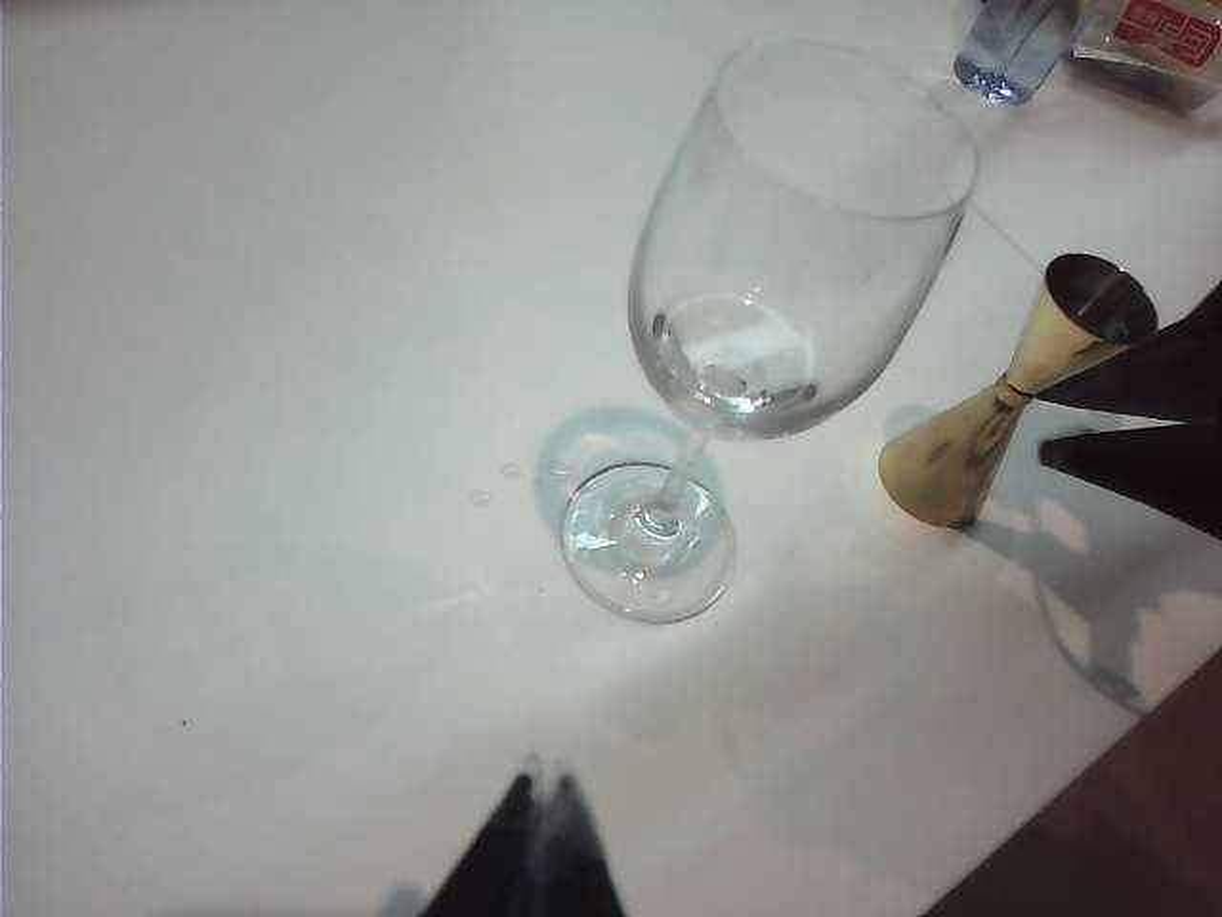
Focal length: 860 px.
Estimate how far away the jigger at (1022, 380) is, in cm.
34.7
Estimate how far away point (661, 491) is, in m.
0.346
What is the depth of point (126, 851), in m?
0.263
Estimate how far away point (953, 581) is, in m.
0.381
